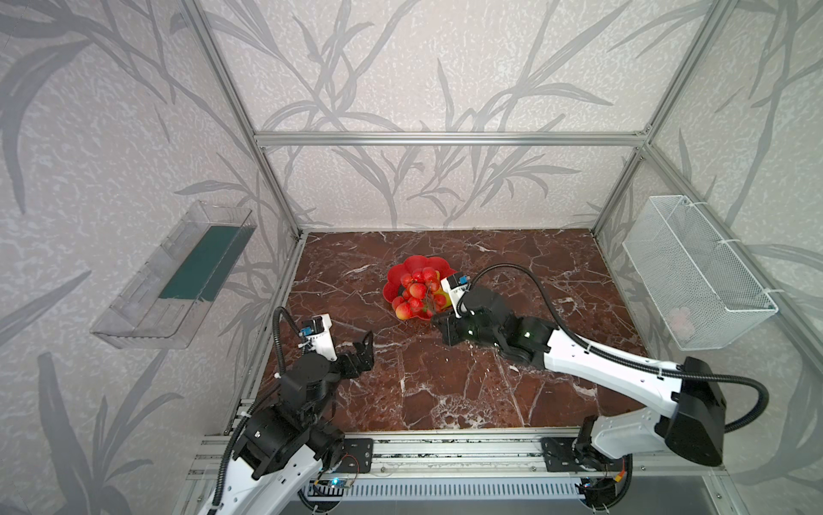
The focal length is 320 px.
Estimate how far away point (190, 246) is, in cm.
74.0
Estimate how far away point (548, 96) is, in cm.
89.8
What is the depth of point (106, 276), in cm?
55.3
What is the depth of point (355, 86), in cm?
86.8
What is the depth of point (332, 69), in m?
0.835
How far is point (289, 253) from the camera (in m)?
1.227
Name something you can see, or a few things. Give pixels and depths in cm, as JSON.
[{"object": "aluminium front rail", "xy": [414, 456], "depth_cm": 76.8}, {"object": "green circuit board", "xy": [335, 482], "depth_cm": 72.0}, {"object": "white wire mesh basket", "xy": [689, 291], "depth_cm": 81.3}]
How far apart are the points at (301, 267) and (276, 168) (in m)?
0.343
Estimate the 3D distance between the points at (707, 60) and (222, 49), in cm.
120.5
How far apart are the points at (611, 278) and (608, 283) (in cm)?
4.2
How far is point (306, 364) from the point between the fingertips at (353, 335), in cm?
20.5
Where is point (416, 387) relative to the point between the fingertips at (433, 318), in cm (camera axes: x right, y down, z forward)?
-4.4, 20.9, 10.7
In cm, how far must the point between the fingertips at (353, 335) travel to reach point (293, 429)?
24.5
